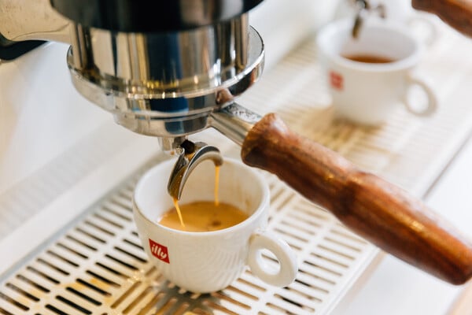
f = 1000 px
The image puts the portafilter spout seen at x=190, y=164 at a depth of 439 mm.
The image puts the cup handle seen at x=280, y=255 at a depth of 474 mm.
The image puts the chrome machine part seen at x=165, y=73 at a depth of 404 mm.
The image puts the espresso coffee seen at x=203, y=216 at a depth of 527 mm.
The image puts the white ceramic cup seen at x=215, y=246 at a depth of 476 mm.
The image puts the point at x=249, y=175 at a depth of 517 mm.
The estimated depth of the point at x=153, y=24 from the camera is 379 mm.
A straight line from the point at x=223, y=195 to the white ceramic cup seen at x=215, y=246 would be 63 mm long.
